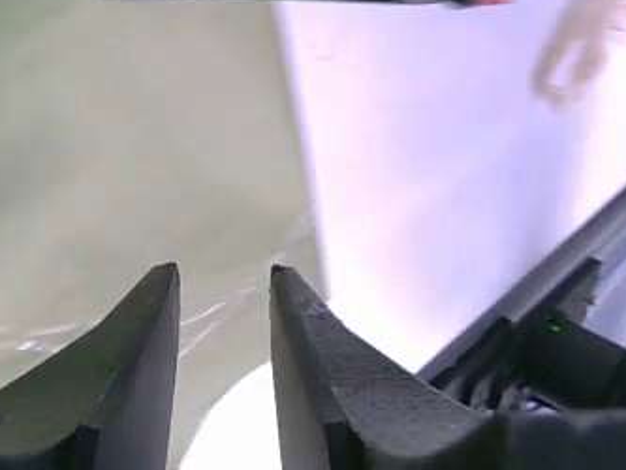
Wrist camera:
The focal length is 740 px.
Q: The spot at (113, 158) or the spot at (181, 448): which one is farther away from the camera? Answer in JSON.
A: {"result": "spot at (181, 448)"}
Q: Please report the distance between the lens and the spot at (574, 361). Answer in millimetres. Answer in JSON.
A: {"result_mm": 554}
Q: distance from camera to the spot at (324, 79) (millimetres)? Answer in JSON.
A: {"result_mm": 260}
Q: For this image, determine the depth of the spot at (382, 249). Answer in millimetres. Answer in JSON.
A: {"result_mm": 347}
Q: How far does the spot at (228, 213) lie from the point of view of this shot (millimetres)? Answer in JSON.
A: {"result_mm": 249}
Q: Is the spot at (149, 188) less than 100mm from the camera? Answer in JSON.
A: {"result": false}
Q: How far is the spot at (574, 361) located from the spot at (382, 249) (millimetres)? Answer in JSON.
A: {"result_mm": 272}
Q: Estimate, in the real 3D scene, the distance from the spot at (113, 158) to the spot at (149, 188). Answer in millimetres. Answer in JSON.
A: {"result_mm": 18}
